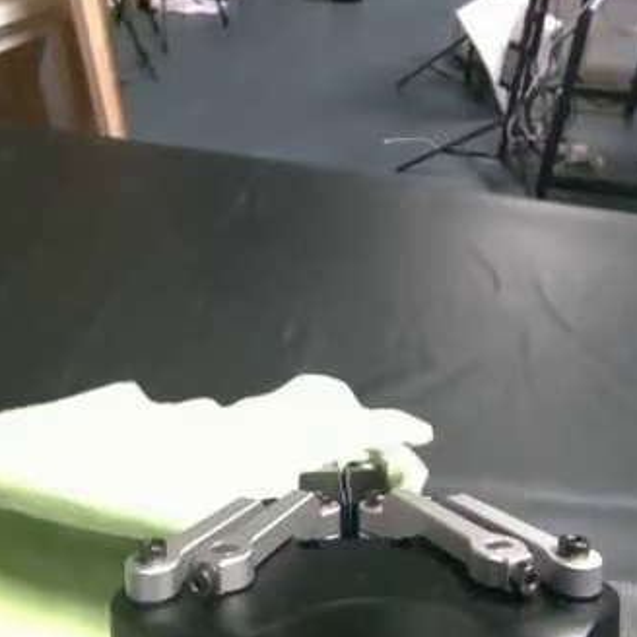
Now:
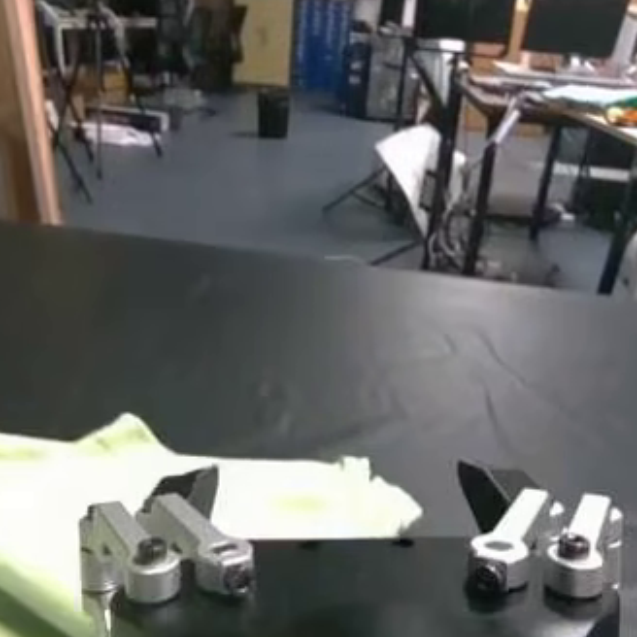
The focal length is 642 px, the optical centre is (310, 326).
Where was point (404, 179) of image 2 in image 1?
[486, 51]
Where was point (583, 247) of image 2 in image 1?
out of view
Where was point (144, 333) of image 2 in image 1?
[173, 263]
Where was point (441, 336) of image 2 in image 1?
[486, 271]
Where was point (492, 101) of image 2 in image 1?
out of view
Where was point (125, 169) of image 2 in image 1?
[190, 43]
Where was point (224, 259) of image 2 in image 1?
[263, 174]
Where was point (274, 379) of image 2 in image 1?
[300, 320]
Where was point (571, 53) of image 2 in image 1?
out of view
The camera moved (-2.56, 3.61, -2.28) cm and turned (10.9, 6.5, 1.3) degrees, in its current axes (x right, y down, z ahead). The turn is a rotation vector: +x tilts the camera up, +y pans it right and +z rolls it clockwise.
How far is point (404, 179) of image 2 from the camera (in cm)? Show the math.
Same point in image 1: (486, 51)
Lens distortion: small
Corrected for the turn = (486, 51) rotated by (-10.9, -6.5, -1.3) degrees = (397, 188)
Parallax in y = 188 − 179 = 9 px, too small to triangulate
Depth ≈ 309.0 cm
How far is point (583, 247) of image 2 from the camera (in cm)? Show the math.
Same point in image 1: out of view, so can't triangulate
Depth ≈ 317.8 cm
